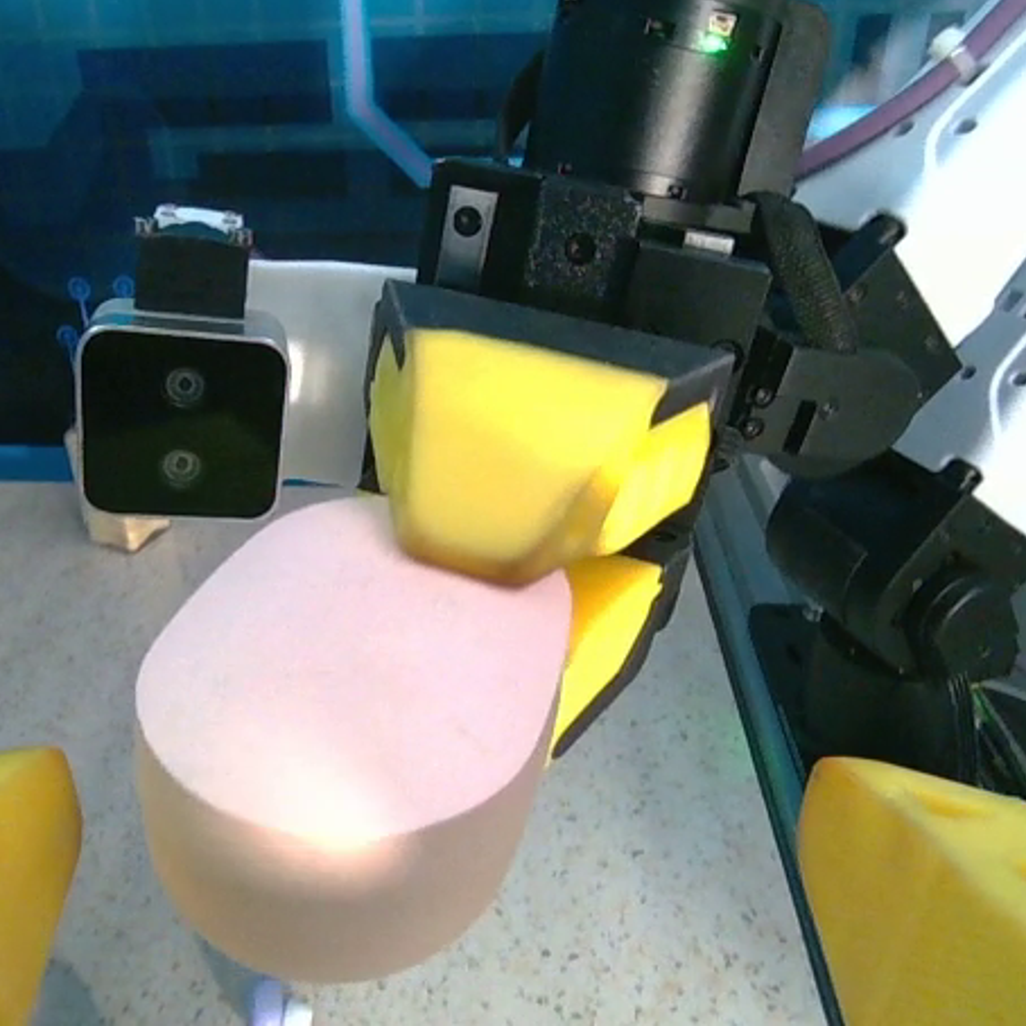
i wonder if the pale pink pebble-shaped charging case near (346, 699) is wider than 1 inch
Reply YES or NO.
YES
